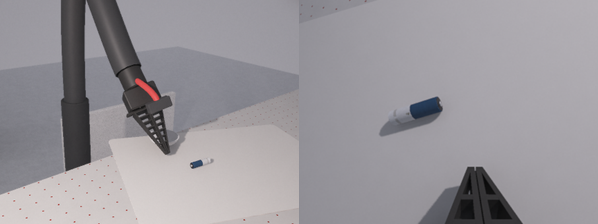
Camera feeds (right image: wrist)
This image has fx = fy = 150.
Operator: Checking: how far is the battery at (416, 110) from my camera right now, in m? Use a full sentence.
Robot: The range from the camera to the battery at (416, 110) is 0.141 metres.
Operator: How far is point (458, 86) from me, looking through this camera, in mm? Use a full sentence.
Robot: The depth of point (458, 86) is 150 millimetres.
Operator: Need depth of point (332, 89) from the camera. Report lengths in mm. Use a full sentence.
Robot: Point (332, 89) is at a depth of 221 millimetres.
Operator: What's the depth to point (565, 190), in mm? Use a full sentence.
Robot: Measured from the camera, point (565, 190) is 89 millimetres away.
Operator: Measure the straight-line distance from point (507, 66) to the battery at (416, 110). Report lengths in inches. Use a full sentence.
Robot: A straight line from point (507, 66) to the battery at (416, 110) would be 3.6 inches long.
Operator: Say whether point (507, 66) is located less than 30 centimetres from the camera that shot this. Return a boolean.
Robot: True
